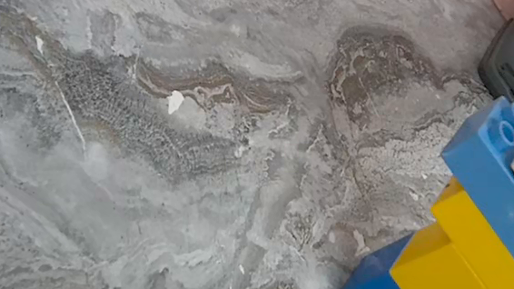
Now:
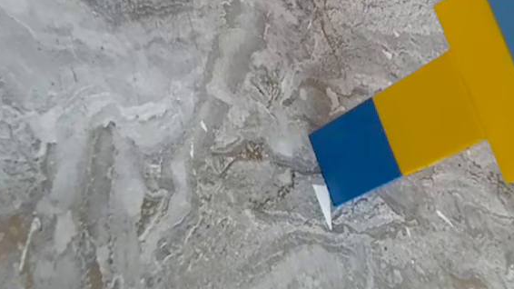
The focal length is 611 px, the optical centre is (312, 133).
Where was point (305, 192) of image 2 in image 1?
out of view
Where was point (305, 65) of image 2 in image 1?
[335, 211]
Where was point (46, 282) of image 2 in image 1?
out of view
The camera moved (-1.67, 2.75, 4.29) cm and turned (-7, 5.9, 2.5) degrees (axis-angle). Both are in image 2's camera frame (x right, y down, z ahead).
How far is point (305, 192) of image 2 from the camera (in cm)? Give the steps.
Match in image 1: out of view, so can't triangulate
Depth ≈ 25.0 cm
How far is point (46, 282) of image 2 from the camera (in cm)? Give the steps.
Match in image 1: out of view, so can't triangulate
Depth ≈ 17.1 cm
